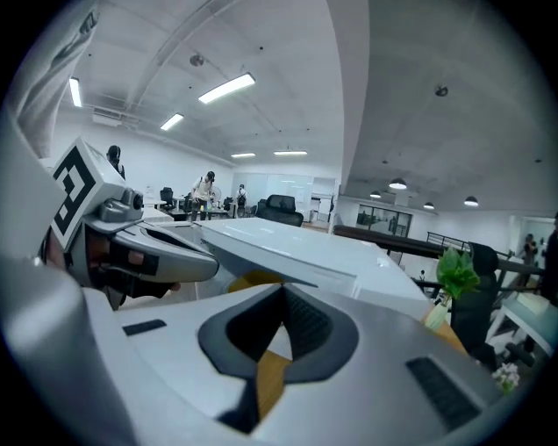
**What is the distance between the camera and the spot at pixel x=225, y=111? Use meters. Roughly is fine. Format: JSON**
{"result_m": 2.9}

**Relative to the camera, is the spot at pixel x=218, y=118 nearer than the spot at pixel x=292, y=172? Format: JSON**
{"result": true}

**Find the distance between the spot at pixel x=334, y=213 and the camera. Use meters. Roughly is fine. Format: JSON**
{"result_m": 4.3}

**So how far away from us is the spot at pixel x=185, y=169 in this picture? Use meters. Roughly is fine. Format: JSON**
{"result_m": 4.0}

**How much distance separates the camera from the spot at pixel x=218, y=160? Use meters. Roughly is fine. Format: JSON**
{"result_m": 5.0}

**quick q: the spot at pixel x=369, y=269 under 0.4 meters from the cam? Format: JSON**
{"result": true}

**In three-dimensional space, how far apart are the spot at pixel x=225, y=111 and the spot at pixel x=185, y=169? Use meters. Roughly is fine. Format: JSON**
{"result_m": 2.5}

